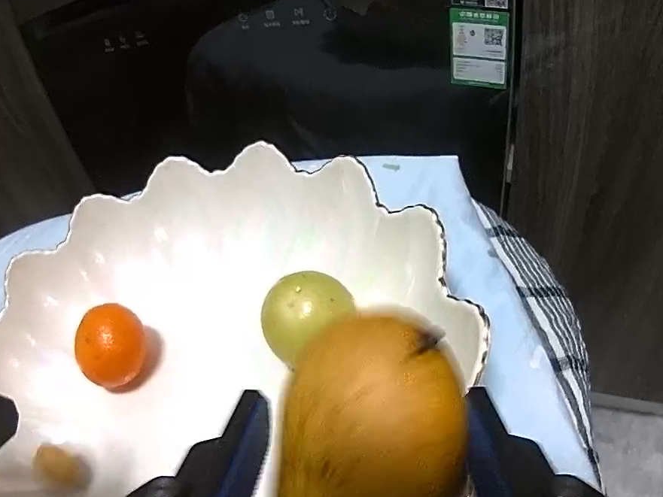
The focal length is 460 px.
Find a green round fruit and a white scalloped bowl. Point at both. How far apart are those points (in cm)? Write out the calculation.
Green round fruit: at (303, 300), depth ≈ 20.8 cm
White scalloped bowl: at (195, 253), depth ≈ 27.7 cm
Offset across the image ≈ 8.2 cm
Depth offset = 27.7 - 20.8 = 6.9 cm
Distance = sqrt(offset across the image^2 + depth offset^2) = sqrt(8.2^2 + 6.9^2) = 10.7 cm
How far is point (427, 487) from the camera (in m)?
0.089
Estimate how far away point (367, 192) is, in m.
0.236
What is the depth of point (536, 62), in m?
0.308
